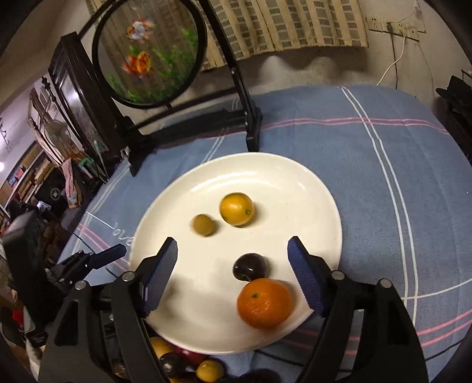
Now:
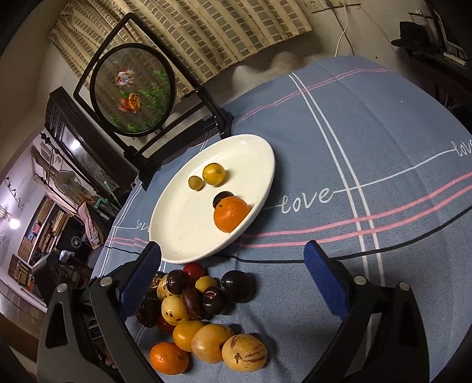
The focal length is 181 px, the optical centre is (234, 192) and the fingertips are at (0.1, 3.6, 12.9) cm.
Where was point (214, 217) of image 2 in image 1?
[239, 302]
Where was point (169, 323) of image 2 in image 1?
out of view
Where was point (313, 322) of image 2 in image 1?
out of view
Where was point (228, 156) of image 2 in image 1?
[259, 183]
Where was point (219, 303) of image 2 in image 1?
out of view
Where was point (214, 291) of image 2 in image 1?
out of view
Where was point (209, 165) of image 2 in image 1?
[233, 195]
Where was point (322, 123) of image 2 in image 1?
[389, 175]
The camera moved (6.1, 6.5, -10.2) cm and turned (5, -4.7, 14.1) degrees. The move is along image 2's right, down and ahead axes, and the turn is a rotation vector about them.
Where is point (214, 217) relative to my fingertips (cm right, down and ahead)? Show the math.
In image 1: (239, 302)
Lens distortion: too large to triangulate
Depth by eye ≈ 21.8 cm
Right of the camera = (x - centre x) · depth / focal length = (214 - 234) · 21.8 / 181 = -2.4 cm
Down from the camera = (y - centre y) · depth / focal length = (217 - 192) · 21.8 / 181 = 3.0 cm
From the fingertips = (right, down, depth) - fingertips = (-2.4, 3.0, 21.8) - (0.1, 3.6, 12.9) = (-2.5, -0.6, 8.9) cm
If I closed now, would that point be between the fingertips? no
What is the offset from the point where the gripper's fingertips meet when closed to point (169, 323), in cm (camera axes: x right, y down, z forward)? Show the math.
In image 1: out of view, so can't triangulate
Depth by eye ≈ 16.2 cm
Right of the camera ≈ -7.6 cm
Down from the camera ≈ 15.5 cm
From the fingertips = (right, down, depth) - fingertips = (-7.6, 15.5, 16.2) - (0.1, 3.6, 12.9) = (-7.7, 11.9, 3.3) cm
If I closed now, would that point be between the fingertips? no
